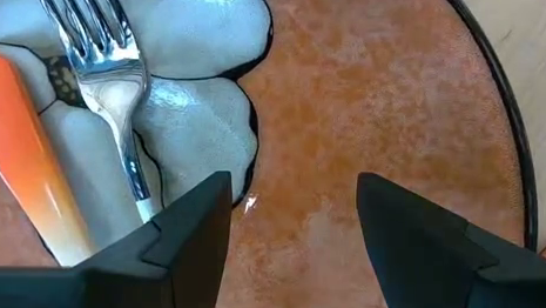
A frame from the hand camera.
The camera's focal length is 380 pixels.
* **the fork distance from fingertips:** 8.1cm
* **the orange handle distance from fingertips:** 9.0cm
